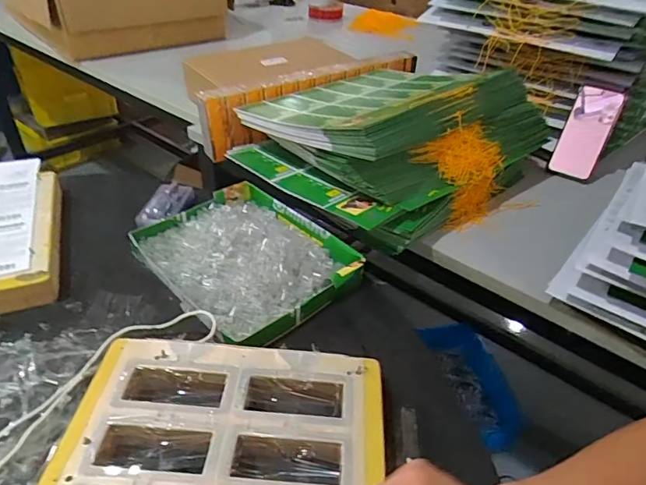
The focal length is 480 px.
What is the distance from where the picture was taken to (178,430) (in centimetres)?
42.1

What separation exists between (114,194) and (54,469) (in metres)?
0.503

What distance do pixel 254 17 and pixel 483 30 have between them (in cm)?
115.5

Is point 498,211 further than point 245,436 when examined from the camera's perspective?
Yes

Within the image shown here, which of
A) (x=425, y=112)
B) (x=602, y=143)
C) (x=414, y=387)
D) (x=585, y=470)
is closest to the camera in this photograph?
(x=585, y=470)

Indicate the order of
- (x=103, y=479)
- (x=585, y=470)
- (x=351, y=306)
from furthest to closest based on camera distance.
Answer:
(x=351, y=306) > (x=103, y=479) > (x=585, y=470)

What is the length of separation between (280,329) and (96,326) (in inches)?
8.58

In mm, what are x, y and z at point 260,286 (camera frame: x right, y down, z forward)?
(-77, 55, 590)

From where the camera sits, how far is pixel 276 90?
86.8 centimetres

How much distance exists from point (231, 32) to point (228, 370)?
141.0 cm

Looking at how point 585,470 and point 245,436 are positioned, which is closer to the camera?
point 585,470

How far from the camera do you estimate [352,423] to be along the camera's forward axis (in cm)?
43.4

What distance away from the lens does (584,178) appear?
2.809 feet

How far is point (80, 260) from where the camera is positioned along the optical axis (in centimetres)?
64.3

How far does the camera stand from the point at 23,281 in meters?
0.558

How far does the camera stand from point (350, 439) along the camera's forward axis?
1.385ft

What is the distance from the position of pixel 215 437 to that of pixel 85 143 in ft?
7.833

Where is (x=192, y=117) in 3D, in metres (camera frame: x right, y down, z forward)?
(-0.294, -0.281, 1.068)

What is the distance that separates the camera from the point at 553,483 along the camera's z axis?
0.324 meters

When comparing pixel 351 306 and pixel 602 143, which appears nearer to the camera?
pixel 351 306

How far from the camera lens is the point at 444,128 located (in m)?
0.675

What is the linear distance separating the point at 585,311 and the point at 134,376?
20.20 inches

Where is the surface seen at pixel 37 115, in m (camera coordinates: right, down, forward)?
(-1.372, -0.613, 2.290)
